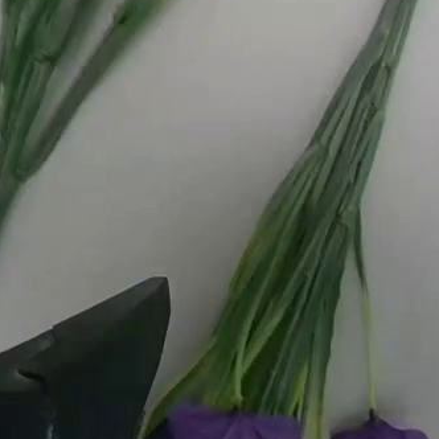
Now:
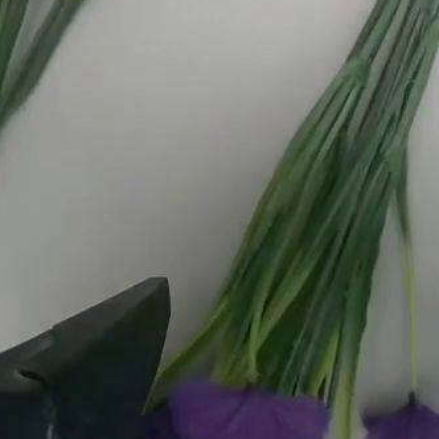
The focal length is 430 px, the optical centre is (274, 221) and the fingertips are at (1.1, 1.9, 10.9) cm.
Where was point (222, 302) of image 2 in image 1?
[210, 341]
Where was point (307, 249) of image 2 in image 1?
[281, 294]
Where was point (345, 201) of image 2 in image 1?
[311, 254]
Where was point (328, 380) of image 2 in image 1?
[300, 403]
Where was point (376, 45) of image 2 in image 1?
[331, 133]
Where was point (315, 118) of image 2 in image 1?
[285, 189]
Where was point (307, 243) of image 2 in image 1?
[281, 289]
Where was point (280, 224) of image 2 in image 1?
[260, 273]
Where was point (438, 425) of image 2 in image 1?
[393, 437]
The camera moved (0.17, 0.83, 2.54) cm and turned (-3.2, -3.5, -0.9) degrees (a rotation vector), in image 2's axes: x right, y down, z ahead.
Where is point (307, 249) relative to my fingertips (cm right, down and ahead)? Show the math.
In image 1: (281, 294)
Lens distortion: small
Corrected for the turn = (281, 294) rotated by (3.2, 3.5, 0.9) degrees = (306, 270)
Parallax in y = 270 − 249 = 21 px
Pixels from centre = 270 − 221 = 49 px
Depth = (focal length × move down − pixels from centre × move ahead) ÷ parallax = (430 × 0.83 − 49 × 2.54) ÷ 21 = (356.9 − 124.46) ÷ 21 = 232.44 ÷ 21 = 11.1 cm
Right of the camera = (x − centre x) × depth ÷ focal length = (307 − 274) × 11.1 ÷ 430 = 0.9 cm
Down from the camera = (y − centre y) × depth ÷ focal length = (249 − 221) × 11.1 ÷ 430 = 0.7 cm
Offset = (right, down, depth) − fingertips = (0.9, 0.7, 11.1) − (1.1, 1.9, 10.9) = (-0.2, -1.2, 0.2) cm
Between the fingers? maybe
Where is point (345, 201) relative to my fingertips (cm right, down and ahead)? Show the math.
In image 1: (311, 254)
Lens distortion: small
Corrected for the turn = (311, 254) rotated by (3.2, 3.5, 0.9) degrees = (337, 231)
Parallax in y = 231 − 201 = 30 px
Pixels from centre = 231 − 221 = 10 px
Depth = (focal length × move down − pixels from centre × move ahead) ÷ parallax = (430 × 0.83 − 10 × 2.54) ÷ 30 = (356.9 − 25.4) ÷ 30 = 331.5 ÷ 30 = 11.1 cm
Right of the camera = (x − centre x) × depth ÷ focal length = (345 − 274) × 11.1 ÷ 430 = 1.8 cm
Down from the camera = (y − centre y) × depth ÷ focal length = (201 − 221) × 11.1 ÷ 430 = -0.5 cm
Offset = (right, down, depth) − fingertips = (1.8, -0.5, 11.1) − (1.1, 1.9, 10.9) = (0.7, -2.4, 0.2) cm
Between the fingers? no
